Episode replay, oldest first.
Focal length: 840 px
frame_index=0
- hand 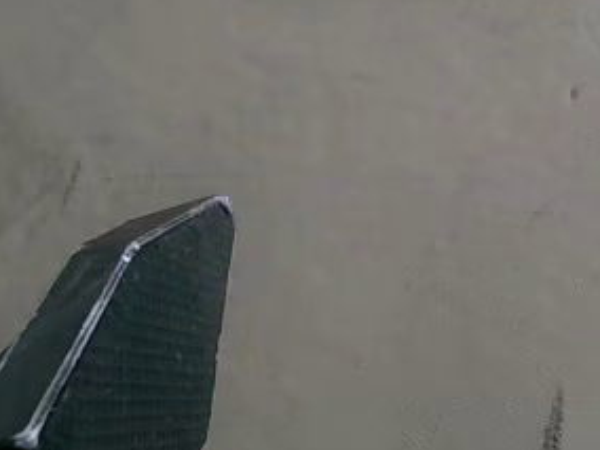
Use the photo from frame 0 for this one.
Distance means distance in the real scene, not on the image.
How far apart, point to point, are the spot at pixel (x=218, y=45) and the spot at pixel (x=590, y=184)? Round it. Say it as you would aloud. seven centimetres
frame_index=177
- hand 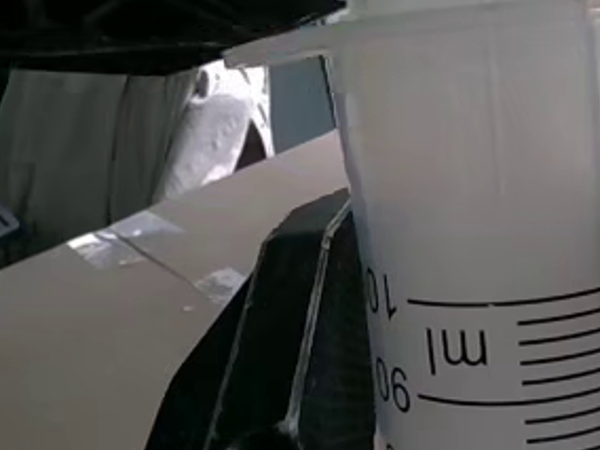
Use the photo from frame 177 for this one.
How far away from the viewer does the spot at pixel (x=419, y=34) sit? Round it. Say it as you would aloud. eight centimetres
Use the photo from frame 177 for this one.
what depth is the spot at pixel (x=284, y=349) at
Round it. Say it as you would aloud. seven centimetres
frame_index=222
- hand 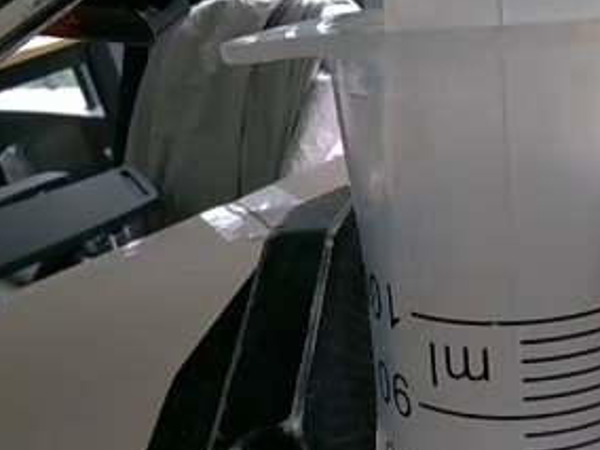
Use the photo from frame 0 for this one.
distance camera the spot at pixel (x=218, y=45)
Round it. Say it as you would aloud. fifteen centimetres
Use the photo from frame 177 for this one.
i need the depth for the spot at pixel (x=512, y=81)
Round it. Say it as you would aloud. seven centimetres
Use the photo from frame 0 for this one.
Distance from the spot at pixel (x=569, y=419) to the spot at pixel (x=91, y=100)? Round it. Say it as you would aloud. ten centimetres
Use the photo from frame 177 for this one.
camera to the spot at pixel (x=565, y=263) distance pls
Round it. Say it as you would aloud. eight centimetres
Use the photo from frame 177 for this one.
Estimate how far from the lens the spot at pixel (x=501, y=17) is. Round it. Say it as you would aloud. seven centimetres
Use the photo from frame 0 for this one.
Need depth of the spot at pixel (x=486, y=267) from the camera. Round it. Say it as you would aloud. thirteen centimetres
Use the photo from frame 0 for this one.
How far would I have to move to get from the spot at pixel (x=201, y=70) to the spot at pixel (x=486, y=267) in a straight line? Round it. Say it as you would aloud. six centimetres
